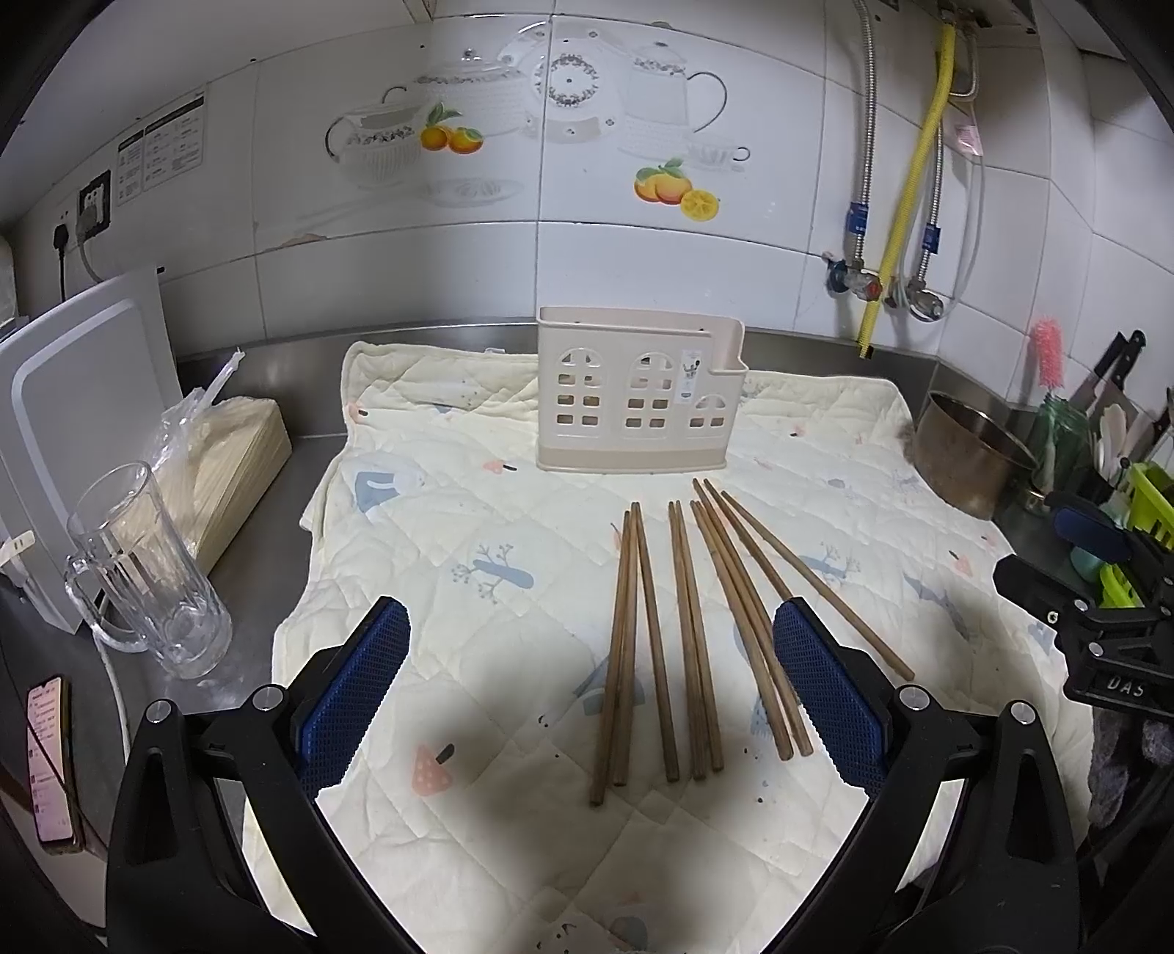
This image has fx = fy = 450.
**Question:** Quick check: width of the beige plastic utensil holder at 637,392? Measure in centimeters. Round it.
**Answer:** 19 centimeters wide.

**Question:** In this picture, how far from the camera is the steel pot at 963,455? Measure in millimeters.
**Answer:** Roughly 385 millimeters from the viewpoint.

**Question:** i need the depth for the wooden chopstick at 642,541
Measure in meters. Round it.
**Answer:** Roughly 0.35 meters.

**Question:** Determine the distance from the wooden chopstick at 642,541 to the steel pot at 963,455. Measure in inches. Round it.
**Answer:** It comes to 15 inches.

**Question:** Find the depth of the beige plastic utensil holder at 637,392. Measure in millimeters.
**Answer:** 387 millimeters or so.

